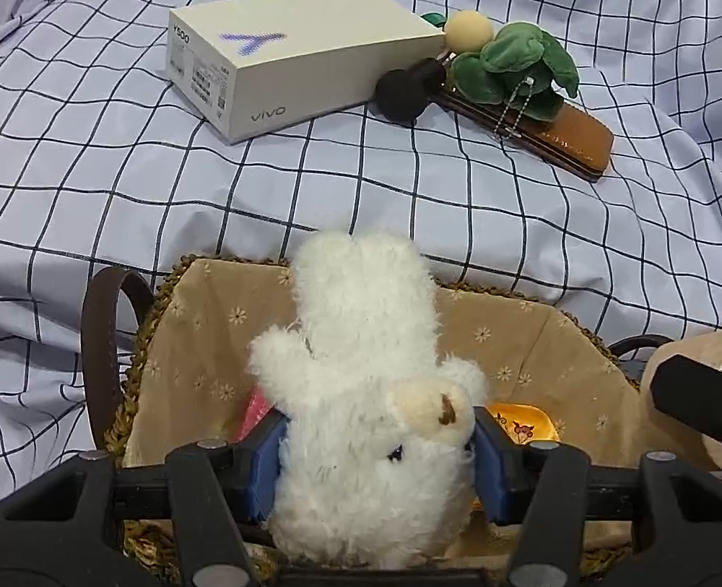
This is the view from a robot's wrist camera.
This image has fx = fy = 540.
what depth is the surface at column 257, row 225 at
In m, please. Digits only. 0.283
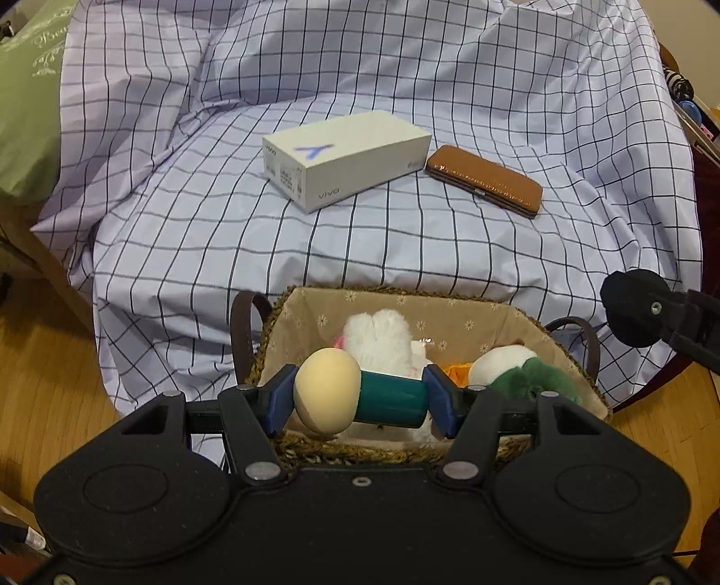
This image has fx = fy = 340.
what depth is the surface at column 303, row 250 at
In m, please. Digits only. 0.296
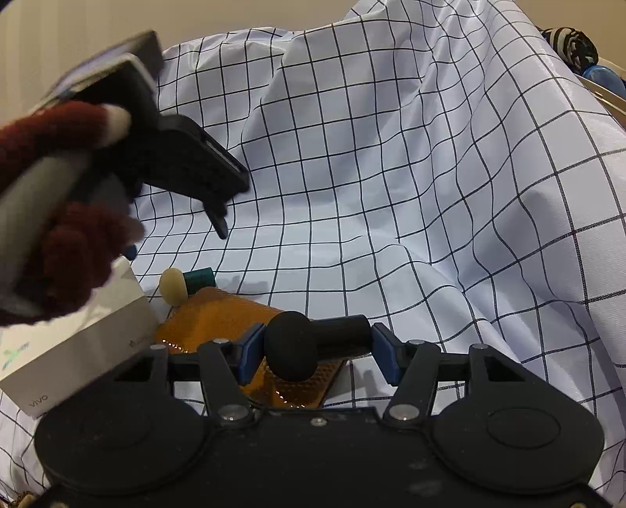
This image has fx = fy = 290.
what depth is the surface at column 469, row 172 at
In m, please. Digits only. 0.237
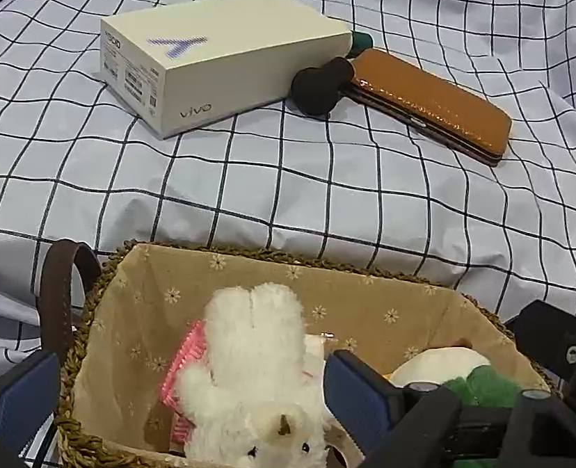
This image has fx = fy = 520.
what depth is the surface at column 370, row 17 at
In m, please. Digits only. 0.552
